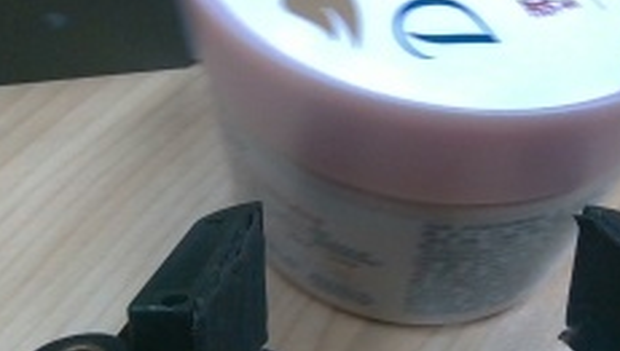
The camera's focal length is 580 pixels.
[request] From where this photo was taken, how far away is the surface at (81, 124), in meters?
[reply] 0.171
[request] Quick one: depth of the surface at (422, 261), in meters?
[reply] 0.106
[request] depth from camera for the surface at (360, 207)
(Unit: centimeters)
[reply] 9.8
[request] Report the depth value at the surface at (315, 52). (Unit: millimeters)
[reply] 84
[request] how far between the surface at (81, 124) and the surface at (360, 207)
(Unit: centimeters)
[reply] 10.4
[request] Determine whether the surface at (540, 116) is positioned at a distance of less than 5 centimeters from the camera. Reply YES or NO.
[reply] NO
